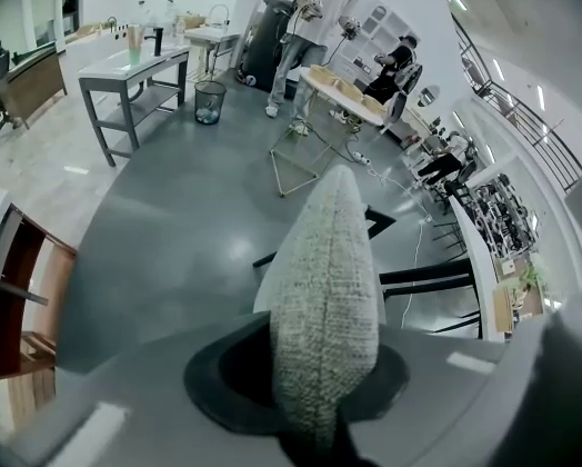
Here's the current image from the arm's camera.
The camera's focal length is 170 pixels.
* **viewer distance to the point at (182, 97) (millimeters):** 998
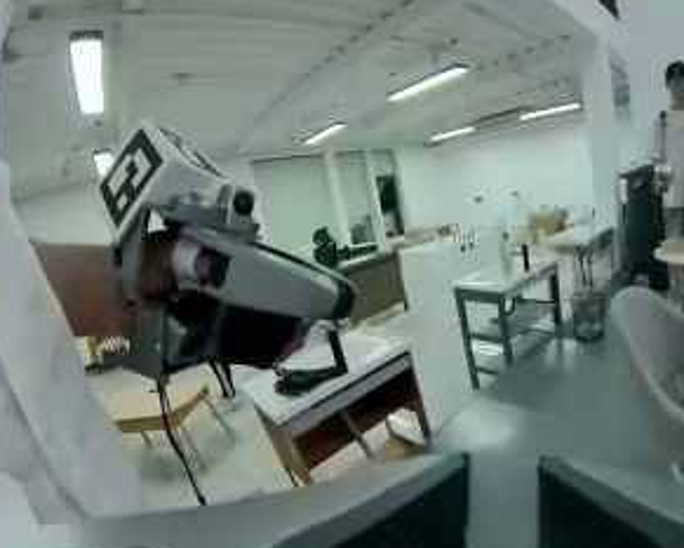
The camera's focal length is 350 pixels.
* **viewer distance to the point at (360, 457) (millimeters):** 1912
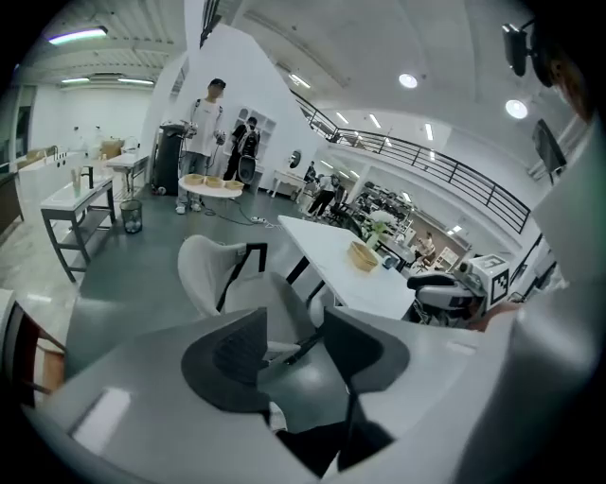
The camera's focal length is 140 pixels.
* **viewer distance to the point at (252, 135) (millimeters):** 2038
